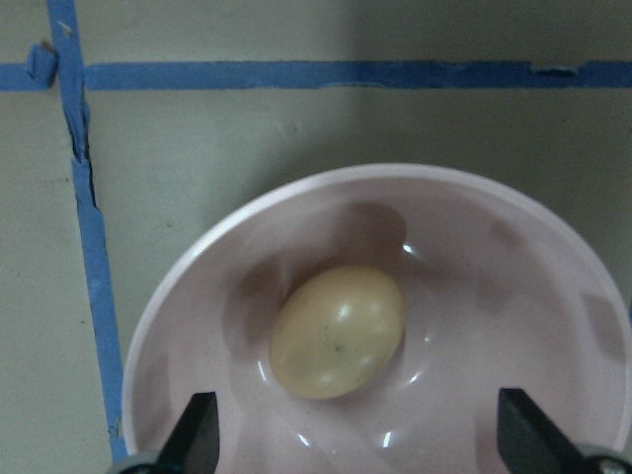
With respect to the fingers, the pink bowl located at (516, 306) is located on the right.
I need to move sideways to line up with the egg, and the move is 0.5cm left.
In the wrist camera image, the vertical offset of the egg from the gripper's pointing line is 2.5cm up.
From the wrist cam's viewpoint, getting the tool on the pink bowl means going up.
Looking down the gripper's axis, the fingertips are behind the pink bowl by 0.9cm.
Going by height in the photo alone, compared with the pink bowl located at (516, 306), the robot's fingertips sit lower.
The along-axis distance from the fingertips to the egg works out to 0.8cm.
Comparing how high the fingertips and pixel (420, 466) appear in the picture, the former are higher.
